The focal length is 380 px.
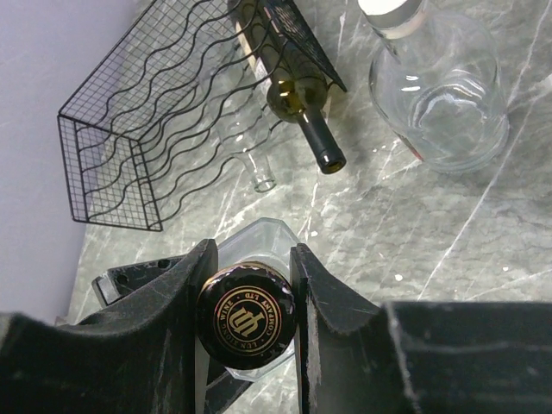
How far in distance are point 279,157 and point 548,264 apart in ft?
1.044

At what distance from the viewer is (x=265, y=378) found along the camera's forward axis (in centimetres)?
46.4

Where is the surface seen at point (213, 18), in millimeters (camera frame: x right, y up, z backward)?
(-98, 295, -579)

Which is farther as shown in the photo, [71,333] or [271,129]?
[271,129]

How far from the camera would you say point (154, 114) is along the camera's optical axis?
68.0 cm

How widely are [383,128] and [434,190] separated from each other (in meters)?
0.094

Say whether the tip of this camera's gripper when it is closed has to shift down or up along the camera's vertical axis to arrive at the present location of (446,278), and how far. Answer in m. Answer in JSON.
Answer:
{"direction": "down", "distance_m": 0.052}

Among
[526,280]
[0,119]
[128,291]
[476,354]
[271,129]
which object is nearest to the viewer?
[476,354]

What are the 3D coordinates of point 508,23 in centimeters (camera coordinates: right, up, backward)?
(23.6, 18.6, -37.8)

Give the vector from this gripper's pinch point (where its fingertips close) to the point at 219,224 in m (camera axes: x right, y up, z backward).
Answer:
(-0.075, -0.008, -0.399)

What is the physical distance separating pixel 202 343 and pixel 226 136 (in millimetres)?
487

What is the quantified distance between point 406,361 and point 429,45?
244 mm

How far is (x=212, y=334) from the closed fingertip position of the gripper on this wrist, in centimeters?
4.8

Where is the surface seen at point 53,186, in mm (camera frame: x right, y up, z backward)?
(-428, 39, -710)

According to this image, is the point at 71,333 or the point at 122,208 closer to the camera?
the point at 71,333

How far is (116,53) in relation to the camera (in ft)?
2.597

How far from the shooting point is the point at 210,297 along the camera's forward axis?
4.19 inches

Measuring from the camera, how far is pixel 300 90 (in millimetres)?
428

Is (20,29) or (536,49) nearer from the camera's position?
(536,49)

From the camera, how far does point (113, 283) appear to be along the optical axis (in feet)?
0.800

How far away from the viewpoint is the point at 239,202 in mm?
536

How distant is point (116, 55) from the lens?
793 millimetres

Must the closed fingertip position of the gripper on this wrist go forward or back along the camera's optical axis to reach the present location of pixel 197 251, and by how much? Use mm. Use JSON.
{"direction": "back", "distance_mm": 18}

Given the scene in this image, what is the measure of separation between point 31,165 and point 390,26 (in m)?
0.695

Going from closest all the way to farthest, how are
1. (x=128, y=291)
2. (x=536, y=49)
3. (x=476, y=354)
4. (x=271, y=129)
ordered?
(x=476, y=354), (x=128, y=291), (x=536, y=49), (x=271, y=129)

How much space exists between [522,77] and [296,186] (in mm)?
266

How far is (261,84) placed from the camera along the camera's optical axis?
1.475 feet
